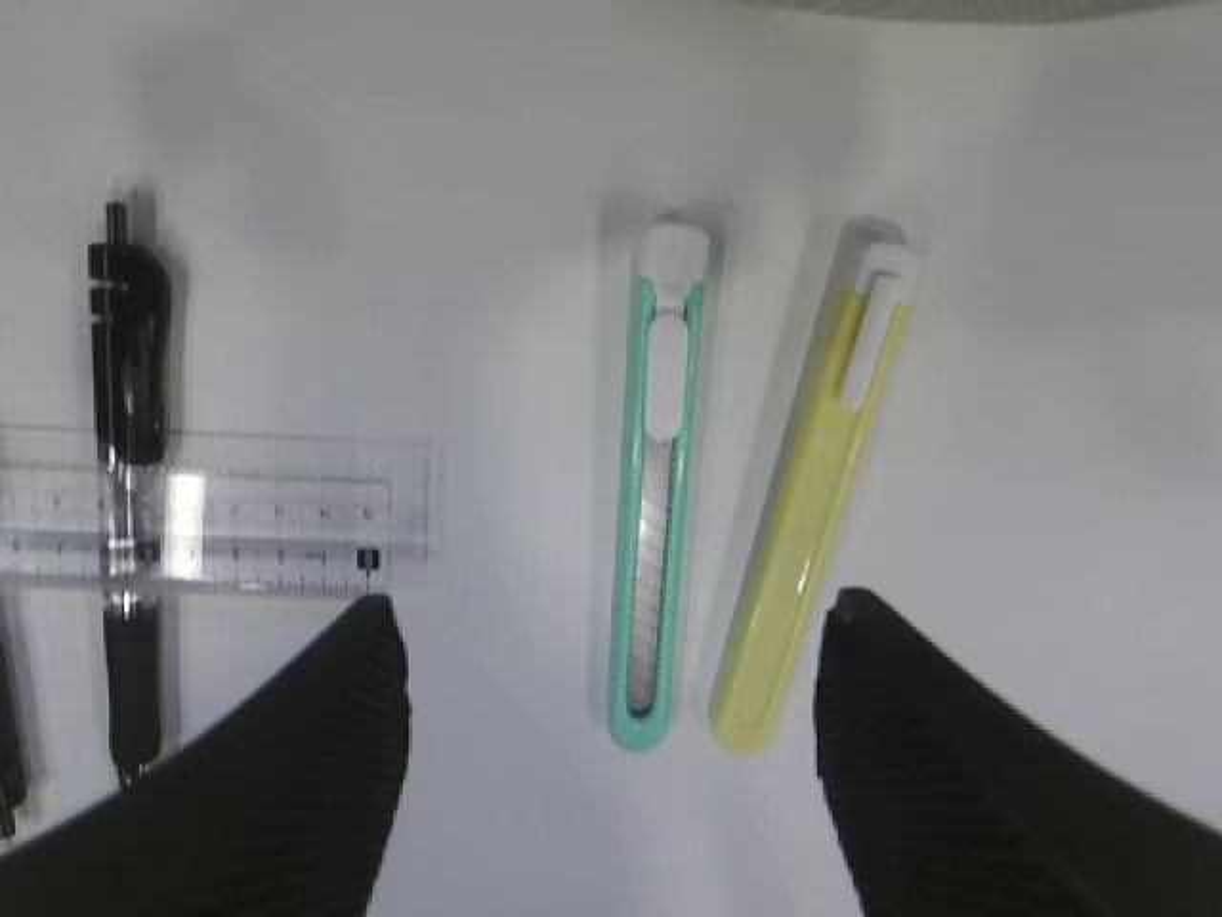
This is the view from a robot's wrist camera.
Question: The yellow knife @ (812, 488) — how wide is it in reality? Give it in mm. Tell me briefly.
Answer: The yellow knife @ (812, 488) has a width of 16 millimetres.

Question: Find the distance between the yellow knife @ (812, 488) and the camera. Give it in mm. Use a full sentence.
Answer: From where the picture was taken, the yellow knife @ (812, 488) is about 220 millimetres away.

Question: how long the yellow knife @ (812, 488) is? Give it in mm. Tell me briefly.
Answer: Physically, the yellow knife @ (812, 488) is about 128 millimetres in length.

Question: Report the depth value at the teal knife @ (653, 488). Give it in mm. Tell me briefly.
Answer: The depth at the teal knife @ (653, 488) is 225 millimetres.

